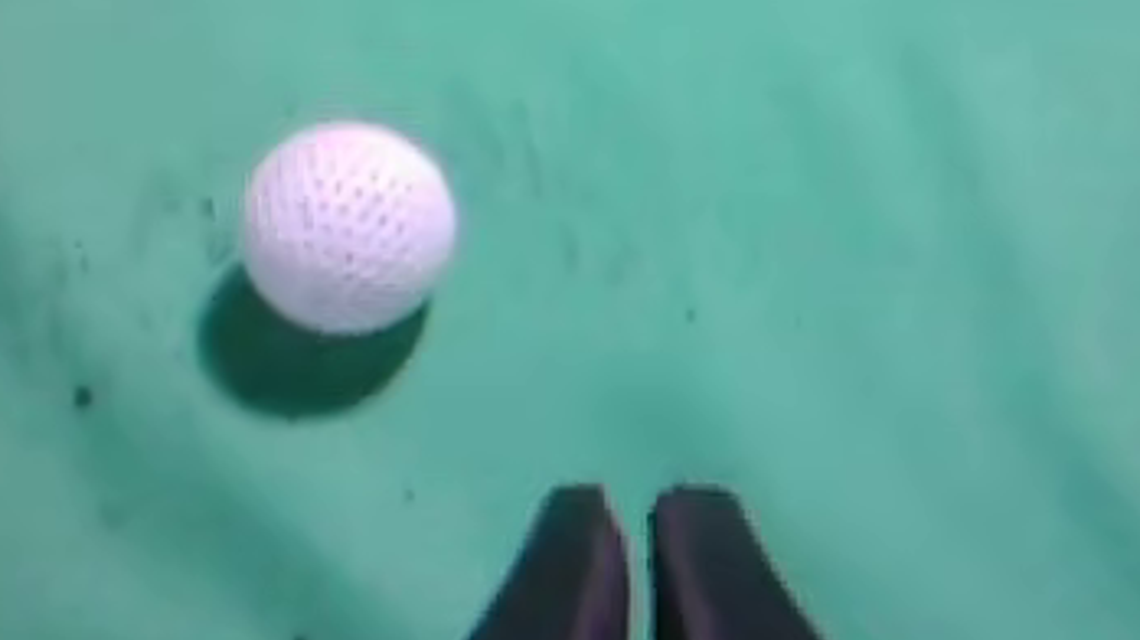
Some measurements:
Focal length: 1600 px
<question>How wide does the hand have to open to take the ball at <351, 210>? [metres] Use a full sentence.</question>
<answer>The ball at <351, 210> is roughly 0.038 metres across.</answer>
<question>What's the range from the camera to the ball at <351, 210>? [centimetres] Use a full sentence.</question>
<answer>The distance from the camera to the ball at <351, 210> is 28.2 centimetres.</answer>
